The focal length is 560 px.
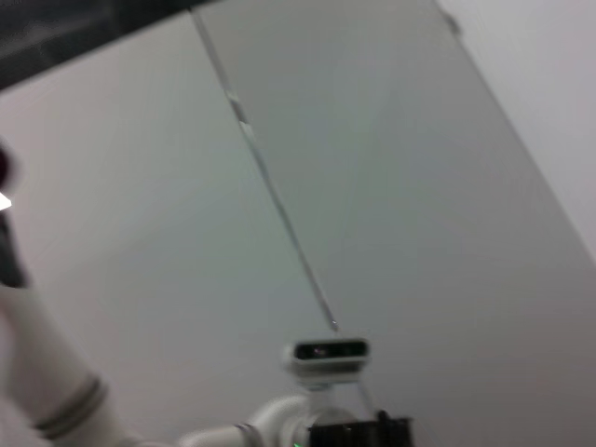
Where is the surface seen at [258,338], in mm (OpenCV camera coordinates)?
(-67, 165, 823)

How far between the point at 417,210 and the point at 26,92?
0.682 meters

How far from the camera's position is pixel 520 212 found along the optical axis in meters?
0.880

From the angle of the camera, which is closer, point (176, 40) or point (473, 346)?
point (473, 346)

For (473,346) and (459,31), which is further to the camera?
(459,31)

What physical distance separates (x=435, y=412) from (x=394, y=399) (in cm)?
5.8

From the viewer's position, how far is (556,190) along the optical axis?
35.08 inches

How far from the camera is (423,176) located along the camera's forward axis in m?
0.901

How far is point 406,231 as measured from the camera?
2.861ft

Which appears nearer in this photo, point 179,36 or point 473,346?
point 473,346

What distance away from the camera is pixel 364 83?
0.959m

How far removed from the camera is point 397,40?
0.986m

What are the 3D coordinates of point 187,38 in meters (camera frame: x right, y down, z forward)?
(-0.205, -0.327, 0.995)

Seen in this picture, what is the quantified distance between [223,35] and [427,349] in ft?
2.067

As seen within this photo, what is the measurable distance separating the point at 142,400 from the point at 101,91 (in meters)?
0.514

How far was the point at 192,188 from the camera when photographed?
0.901 metres

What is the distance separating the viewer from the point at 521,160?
0.908 metres

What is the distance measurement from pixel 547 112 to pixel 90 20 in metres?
1.911

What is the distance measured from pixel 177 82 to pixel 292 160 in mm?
247

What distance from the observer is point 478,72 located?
0.963m

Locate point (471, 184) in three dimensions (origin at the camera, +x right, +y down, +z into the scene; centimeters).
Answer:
(26.5, -6.4, 89.6)
